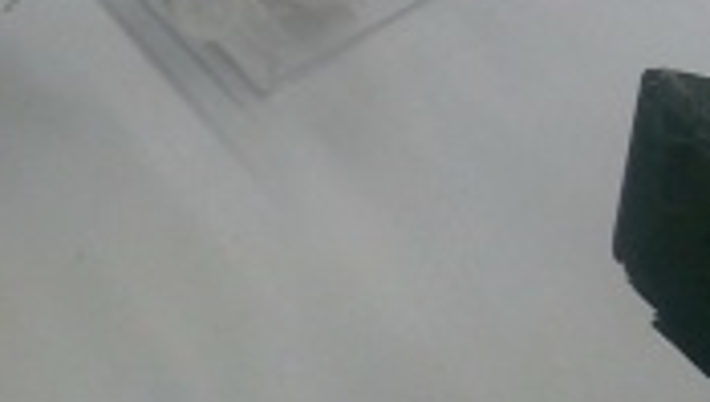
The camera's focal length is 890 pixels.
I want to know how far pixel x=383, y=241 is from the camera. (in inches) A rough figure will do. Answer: ~9 inches
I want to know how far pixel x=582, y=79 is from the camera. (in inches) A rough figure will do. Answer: ~11 inches
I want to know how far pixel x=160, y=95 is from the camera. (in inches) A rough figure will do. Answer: ~10 inches
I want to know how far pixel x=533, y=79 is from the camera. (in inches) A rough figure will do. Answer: ~11 inches
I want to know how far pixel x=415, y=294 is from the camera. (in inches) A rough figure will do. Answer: ~9 inches
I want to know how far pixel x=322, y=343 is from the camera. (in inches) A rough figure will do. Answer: ~9 inches
